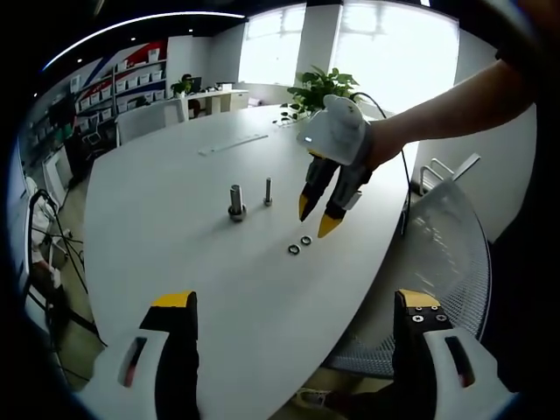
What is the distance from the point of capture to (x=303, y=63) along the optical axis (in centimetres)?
225.0

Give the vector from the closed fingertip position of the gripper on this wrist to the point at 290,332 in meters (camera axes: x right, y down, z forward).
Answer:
(-0.003, 0.089, 0.083)

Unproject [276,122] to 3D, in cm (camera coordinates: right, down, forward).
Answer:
(-6.8, -50.7, 92.9)

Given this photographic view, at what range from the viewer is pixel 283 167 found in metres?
0.514

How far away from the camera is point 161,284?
21.3 cm

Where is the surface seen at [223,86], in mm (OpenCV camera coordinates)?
(-1274, -2485, 2802)

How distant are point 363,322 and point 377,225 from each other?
22.2 cm

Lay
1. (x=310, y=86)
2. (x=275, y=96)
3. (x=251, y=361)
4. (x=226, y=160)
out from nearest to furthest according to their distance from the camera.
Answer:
(x=251, y=361)
(x=226, y=160)
(x=310, y=86)
(x=275, y=96)

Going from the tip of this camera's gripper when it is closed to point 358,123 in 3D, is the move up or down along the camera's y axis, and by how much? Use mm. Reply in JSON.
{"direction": "up", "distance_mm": 153}

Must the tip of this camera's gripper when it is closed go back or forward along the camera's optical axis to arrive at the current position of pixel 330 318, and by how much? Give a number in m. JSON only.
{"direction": "forward", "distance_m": 0.102}

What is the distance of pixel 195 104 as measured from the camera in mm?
2605

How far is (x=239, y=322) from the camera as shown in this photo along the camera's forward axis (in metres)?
0.199

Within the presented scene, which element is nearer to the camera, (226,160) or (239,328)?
(239,328)

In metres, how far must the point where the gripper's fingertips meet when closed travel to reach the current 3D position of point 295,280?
0.147

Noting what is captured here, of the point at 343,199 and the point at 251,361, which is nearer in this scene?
the point at 251,361

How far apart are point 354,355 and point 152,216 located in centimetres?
43.0

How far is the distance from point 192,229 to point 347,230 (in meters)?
0.292

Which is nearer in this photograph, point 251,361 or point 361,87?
point 251,361

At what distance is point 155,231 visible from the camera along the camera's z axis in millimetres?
285

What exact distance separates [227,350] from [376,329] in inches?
7.82

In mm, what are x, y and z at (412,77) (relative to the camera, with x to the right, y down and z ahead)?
(1585, -1764, 1486)

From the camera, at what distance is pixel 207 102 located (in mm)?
2695

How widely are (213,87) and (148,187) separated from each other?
3.801 metres

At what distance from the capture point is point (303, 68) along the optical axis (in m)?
2.305

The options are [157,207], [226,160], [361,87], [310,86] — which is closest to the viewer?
[157,207]

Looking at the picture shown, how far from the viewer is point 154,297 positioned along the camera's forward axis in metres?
0.195

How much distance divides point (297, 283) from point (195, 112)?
3.555 meters
